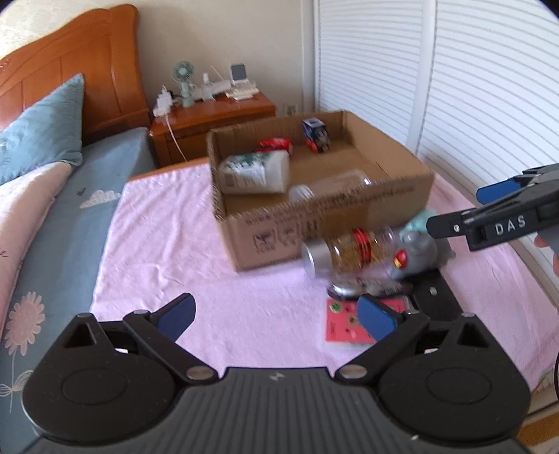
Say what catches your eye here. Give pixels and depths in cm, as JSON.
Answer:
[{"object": "white bottle", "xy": [257, 173], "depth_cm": 30.5}, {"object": "silver lid", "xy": [318, 258], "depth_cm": 23.5}, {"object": "red toy car", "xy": [274, 143], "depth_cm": 39.8}, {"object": "small robot toy", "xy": [316, 134], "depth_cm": 40.3}, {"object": "open cardboard box", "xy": [266, 238], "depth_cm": 24.7}, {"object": "pink card", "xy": [344, 327], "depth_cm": 21.2}]

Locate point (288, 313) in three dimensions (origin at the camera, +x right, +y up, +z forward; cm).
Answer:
(1.1, -7.5, 23.7)

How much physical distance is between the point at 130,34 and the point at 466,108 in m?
1.164

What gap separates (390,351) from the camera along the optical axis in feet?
0.220

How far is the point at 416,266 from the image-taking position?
0.225 metres

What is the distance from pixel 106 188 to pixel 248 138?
0.451 m

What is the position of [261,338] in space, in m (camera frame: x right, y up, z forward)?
(-0.014, -0.093, 0.221)

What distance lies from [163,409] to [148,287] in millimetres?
251

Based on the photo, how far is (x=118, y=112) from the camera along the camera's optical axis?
0.848m

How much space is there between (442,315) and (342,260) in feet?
0.391

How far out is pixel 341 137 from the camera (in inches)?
18.08

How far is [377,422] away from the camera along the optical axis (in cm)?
4.1

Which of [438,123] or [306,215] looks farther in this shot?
[438,123]

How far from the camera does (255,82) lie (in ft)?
3.540

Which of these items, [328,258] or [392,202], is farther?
[392,202]

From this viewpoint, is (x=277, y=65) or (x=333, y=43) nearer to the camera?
(x=333, y=43)

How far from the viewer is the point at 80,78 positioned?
2.259ft

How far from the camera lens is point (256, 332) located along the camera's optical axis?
8.85 inches
